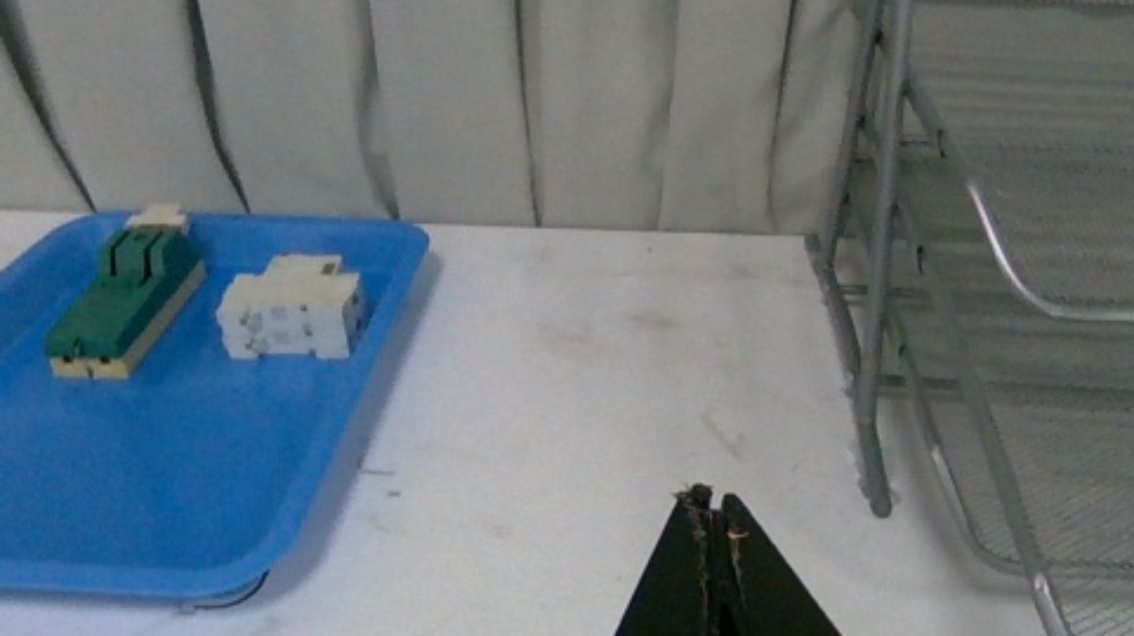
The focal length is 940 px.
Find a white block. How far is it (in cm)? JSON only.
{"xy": [286, 312], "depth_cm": 55.4}
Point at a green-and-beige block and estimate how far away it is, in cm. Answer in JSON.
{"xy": [123, 297], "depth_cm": 57.1}
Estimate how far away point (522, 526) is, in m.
0.457
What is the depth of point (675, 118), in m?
0.640
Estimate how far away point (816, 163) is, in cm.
66.2
